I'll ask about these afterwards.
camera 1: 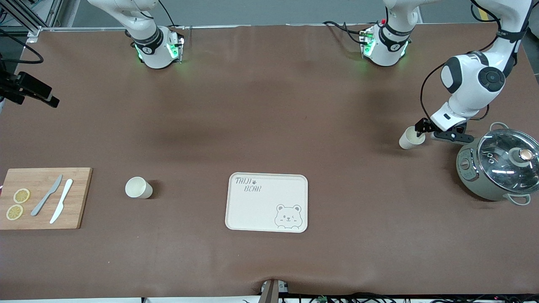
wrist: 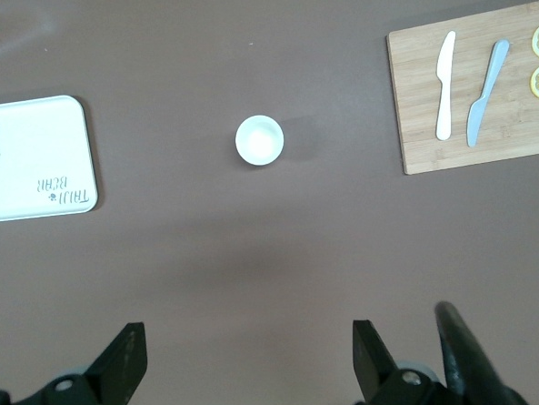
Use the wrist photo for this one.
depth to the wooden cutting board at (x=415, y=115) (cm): 58.6
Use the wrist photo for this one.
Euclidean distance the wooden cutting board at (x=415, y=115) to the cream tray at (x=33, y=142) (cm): 70.2
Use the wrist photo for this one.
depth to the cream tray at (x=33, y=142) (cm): 66.8
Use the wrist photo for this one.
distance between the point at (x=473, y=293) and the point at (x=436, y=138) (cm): 29.0
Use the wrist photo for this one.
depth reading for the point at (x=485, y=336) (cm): 64.2
